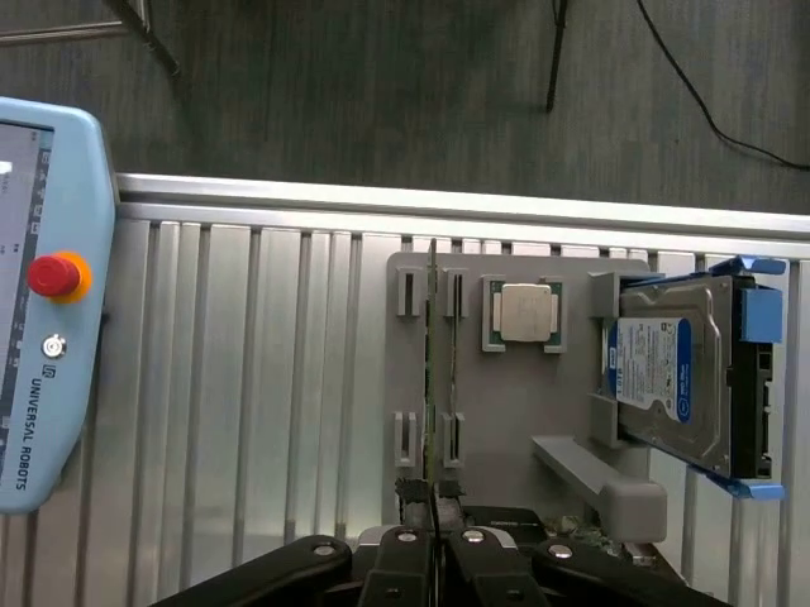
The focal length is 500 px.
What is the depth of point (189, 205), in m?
0.395
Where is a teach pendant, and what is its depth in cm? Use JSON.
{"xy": [38, 305], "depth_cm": 35.4}
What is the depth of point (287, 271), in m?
0.392
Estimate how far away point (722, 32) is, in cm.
129.3
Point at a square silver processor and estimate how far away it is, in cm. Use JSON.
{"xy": [525, 312], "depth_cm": 37.5}
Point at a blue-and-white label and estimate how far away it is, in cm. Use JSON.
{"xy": [665, 381], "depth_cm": 29.6}
